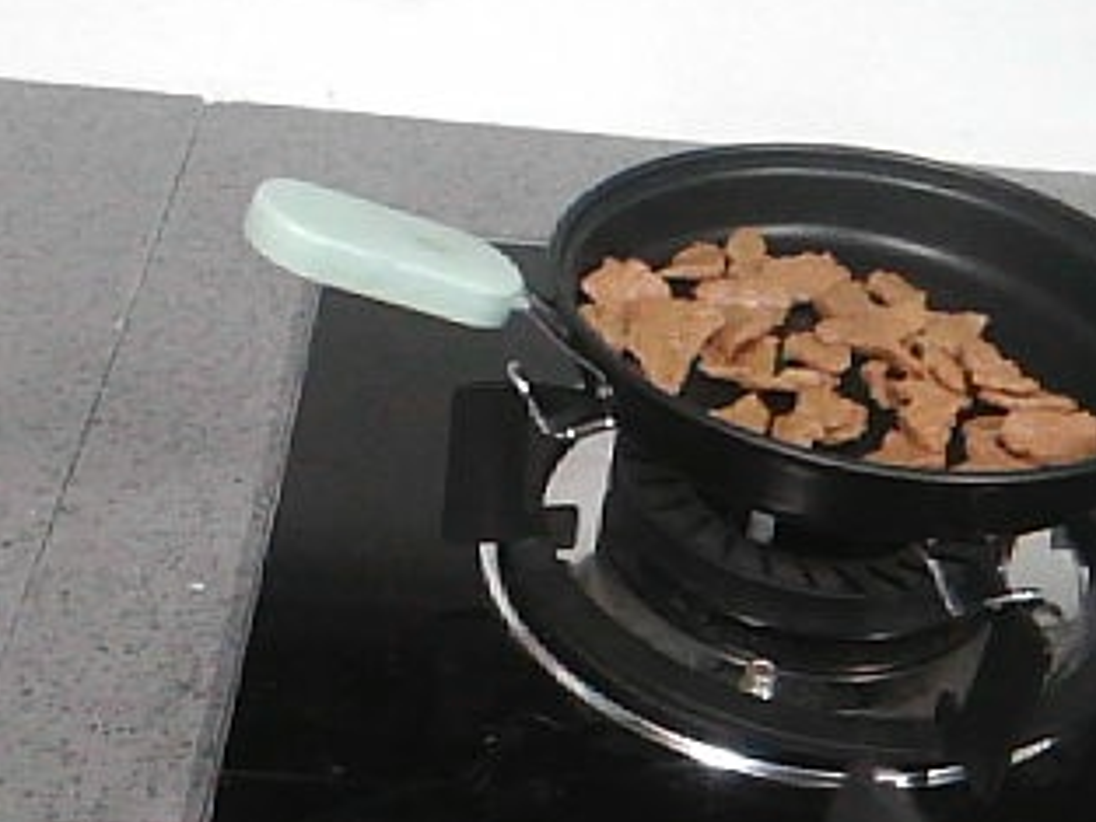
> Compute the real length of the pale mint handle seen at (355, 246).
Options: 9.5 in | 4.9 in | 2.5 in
2.5 in
